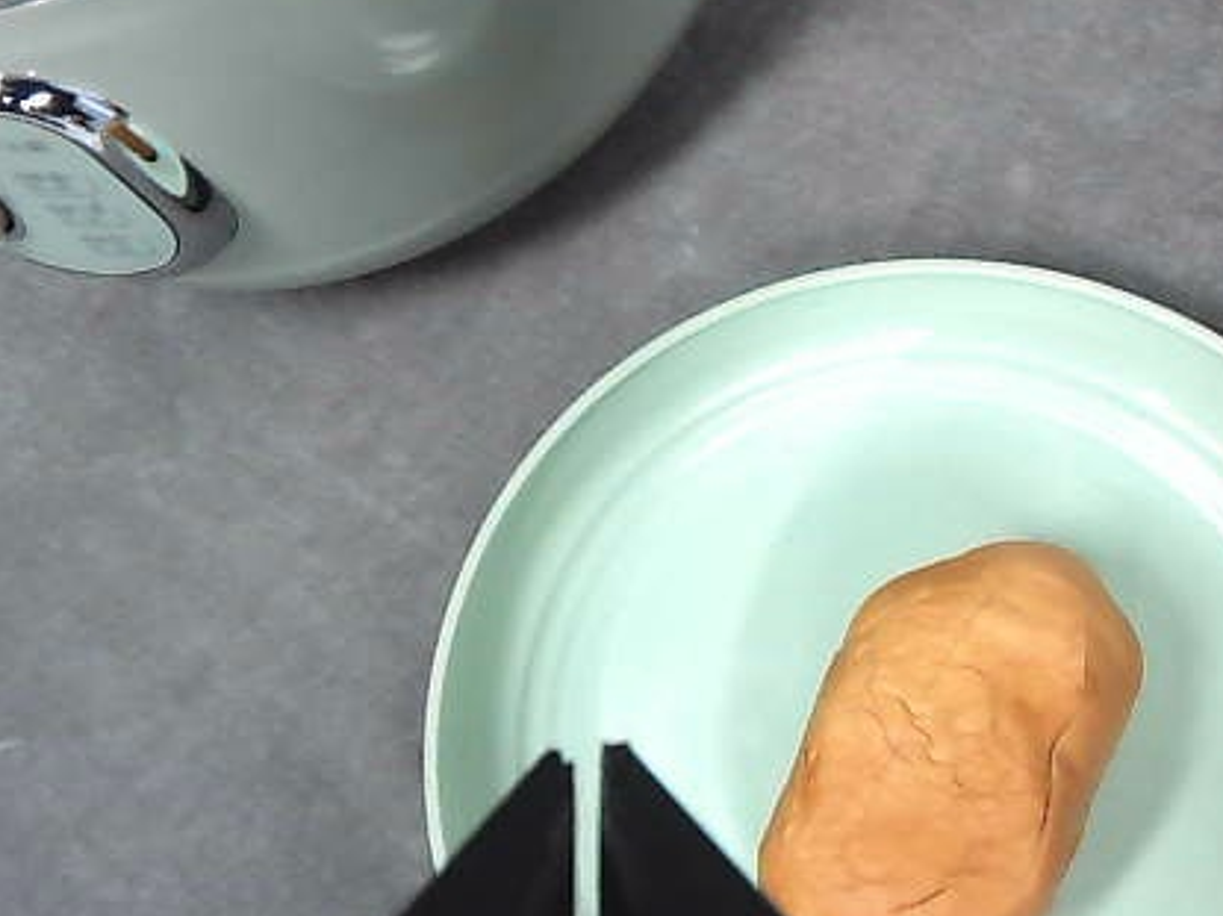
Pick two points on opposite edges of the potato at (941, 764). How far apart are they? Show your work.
Real size ~ 4.8 cm
Opposite edges: (811, 713), (1082, 820)
Size in pixels = sqrt((1082 - 811)**2 + (820 - 713)**2) = 291 px
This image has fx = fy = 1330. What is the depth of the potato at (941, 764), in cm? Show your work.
Distance from the camera = focal length * real size / size in pixels = 1330 * 4.8 / 291 = 21.9 cm
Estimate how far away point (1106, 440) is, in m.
0.286
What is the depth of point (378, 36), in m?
0.256
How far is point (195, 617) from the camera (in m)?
0.342
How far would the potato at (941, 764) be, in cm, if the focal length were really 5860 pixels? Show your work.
Distance from the camera = focal length * real size / size in pixels = 5860 * 4.8 / 291 = 96.7 cm
